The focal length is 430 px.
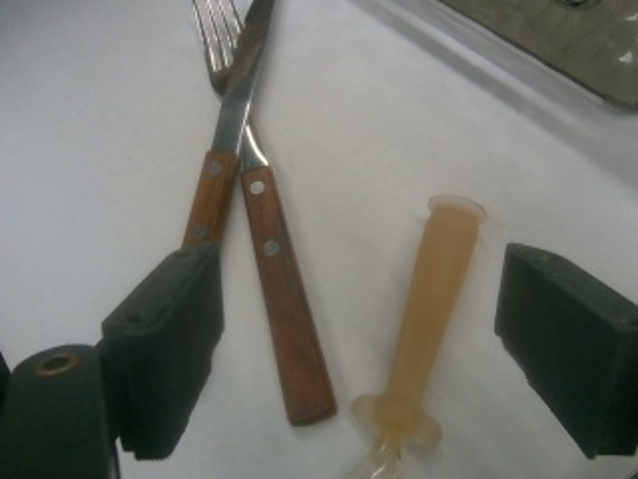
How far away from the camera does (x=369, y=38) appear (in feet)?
0.665

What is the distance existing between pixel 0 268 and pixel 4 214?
2.7cm

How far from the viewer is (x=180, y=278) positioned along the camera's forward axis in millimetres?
82

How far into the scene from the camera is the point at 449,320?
151 mm

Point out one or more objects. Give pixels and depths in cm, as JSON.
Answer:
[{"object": "tan handle", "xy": [435, 294], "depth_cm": 14.6}, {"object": "wooden-handled fork", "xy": [284, 300], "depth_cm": 15.3}, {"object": "wooden-handled knife", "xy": [210, 194], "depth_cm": 17.2}]

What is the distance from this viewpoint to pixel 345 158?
181 millimetres

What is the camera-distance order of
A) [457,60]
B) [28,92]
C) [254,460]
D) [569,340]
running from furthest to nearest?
[28,92], [457,60], [254,460], [569,340]

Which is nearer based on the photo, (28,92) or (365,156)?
(365,156)

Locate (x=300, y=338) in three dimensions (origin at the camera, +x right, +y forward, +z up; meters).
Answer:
(-0.006, 0.147, -0.033)

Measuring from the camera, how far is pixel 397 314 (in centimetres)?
15.5

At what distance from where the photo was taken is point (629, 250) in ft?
0.491

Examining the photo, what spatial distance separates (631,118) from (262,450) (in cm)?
18.5

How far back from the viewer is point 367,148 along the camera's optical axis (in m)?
0.181

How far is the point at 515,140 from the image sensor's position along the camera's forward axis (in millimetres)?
172

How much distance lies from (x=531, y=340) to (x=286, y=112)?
145 mm

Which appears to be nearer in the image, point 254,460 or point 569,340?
point 569,340

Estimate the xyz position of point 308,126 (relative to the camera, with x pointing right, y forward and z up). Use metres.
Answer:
(-0.005, 0.190, 0.049)

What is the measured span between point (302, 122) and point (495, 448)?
14.4cm
